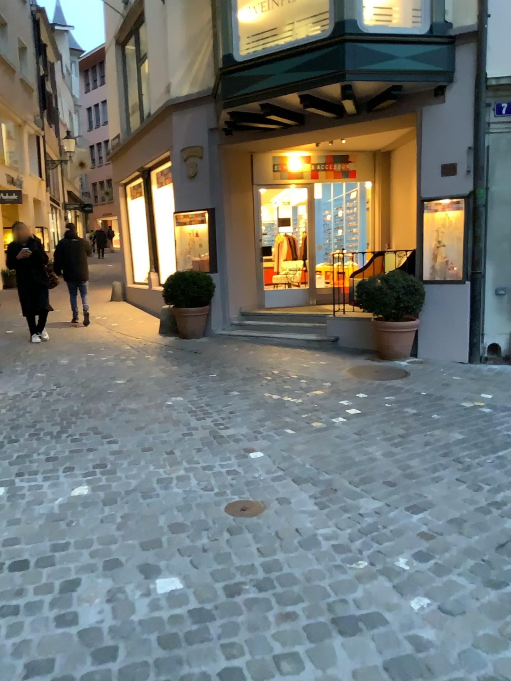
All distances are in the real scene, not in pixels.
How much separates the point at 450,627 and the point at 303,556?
26.4 inches

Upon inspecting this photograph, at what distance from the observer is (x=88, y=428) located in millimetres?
4160

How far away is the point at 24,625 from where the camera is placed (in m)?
1.96

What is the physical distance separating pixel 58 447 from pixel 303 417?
1833 millimetres

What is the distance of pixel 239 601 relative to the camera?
82.9 inches

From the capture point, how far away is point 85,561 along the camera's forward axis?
7.76 feet

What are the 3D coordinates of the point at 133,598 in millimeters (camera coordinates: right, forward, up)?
(-459, 2115, -1006)

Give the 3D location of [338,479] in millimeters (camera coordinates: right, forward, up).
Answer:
(487, 3250, -849)

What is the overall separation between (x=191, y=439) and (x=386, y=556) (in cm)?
185

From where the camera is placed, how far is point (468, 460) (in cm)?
350

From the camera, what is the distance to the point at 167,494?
3031mm

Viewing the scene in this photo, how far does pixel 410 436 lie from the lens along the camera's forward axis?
397 centimetres

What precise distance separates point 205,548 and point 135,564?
0.31 m

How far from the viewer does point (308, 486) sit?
3143mm

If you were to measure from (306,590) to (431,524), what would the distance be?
84 centimetres

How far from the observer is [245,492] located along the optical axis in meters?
3.07

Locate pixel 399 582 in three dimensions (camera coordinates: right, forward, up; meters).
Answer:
(0.57, 2.21, -0.99)
